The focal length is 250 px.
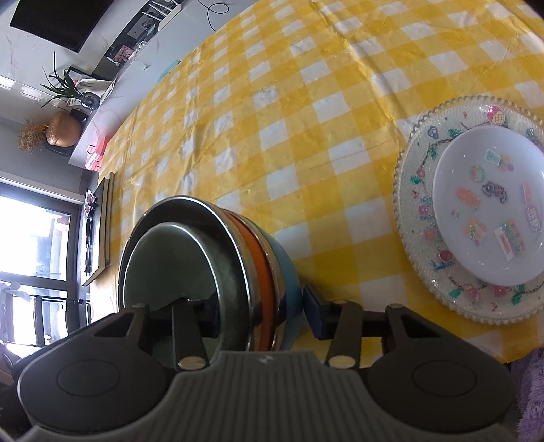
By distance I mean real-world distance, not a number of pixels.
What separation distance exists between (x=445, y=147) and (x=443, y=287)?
0.092 meters

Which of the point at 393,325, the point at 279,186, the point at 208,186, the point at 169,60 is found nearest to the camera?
the point at 393,325

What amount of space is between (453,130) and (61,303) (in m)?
2.461

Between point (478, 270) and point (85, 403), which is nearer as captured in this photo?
point (85, 403)

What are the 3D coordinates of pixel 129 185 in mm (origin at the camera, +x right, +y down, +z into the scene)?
(-256, -80, 416)

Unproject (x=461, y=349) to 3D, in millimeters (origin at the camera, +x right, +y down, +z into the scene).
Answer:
(56, 34, 51)

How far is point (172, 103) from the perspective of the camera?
388mm

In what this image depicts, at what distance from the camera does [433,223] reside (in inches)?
5.24

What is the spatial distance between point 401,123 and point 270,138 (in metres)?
0.125

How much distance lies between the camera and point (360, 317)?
8.3cm

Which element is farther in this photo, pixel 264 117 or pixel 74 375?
pixel 264 117

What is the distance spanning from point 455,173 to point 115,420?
0.608 ft

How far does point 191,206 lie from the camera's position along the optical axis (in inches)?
5.16

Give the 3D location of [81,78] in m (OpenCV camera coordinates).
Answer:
(-1.383, -1.117, 1.252)

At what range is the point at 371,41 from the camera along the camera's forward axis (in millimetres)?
192

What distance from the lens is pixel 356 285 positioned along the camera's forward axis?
168mm

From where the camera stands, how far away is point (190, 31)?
1.081 meters

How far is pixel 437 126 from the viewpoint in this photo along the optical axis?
135 mm

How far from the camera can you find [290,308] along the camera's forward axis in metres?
0.123

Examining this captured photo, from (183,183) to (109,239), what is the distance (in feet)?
0.805

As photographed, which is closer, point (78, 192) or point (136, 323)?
point (136, 323)

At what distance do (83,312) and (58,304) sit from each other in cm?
25.1

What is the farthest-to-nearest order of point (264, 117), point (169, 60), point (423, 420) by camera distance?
point (169, 60), point (264, 117), point (423, 420)
